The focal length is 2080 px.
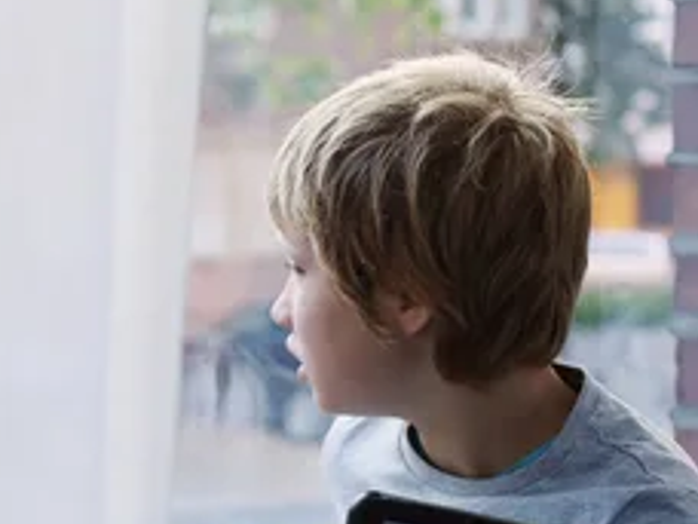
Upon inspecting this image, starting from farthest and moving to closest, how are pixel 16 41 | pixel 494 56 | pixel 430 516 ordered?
pixel 494 56
pixel 430 516
pixel 16 41

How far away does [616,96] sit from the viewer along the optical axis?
1.96 metres

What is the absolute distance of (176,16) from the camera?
1139mm

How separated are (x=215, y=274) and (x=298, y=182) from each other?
23cm

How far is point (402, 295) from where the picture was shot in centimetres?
141

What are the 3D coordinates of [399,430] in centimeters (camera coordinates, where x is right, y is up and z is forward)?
(4, -12, 155)

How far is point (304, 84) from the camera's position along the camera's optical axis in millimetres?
1659

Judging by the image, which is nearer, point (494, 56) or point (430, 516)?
point (430, 516)

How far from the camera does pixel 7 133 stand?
107cm

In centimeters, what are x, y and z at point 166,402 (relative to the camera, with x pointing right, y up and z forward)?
(-10, -8, 115)

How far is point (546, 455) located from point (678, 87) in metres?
0.63

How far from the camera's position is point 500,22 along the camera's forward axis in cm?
185

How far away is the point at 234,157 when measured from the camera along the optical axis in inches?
63.4

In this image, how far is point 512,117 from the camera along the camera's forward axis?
1419 millimetres

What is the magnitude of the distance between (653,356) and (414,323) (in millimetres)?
633

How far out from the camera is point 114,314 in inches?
44.6

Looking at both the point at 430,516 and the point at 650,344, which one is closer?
the point at 430,516

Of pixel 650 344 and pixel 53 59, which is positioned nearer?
pixel 53 59

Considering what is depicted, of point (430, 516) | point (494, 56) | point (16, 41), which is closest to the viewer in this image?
point (16, 41)

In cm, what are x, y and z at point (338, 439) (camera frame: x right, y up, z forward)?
(-1, -13, 159)

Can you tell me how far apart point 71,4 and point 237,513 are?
0.64 meters

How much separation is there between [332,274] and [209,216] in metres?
0.23

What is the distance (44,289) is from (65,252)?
0.02 meters
